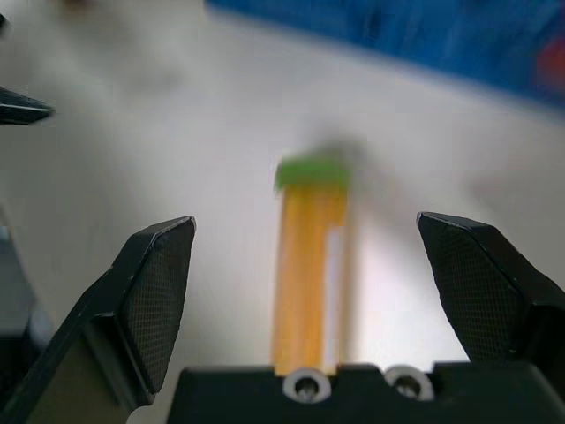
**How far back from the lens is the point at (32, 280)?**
That's 224 millimeters.

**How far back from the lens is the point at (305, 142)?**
That's 178 millimeters.

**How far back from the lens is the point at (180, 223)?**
That's 95 millimeters.

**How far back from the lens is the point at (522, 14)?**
That's 128 millimeters.

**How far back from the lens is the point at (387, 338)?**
That's 144 millimeters.

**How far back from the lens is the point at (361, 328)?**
That's 148 millimeters.

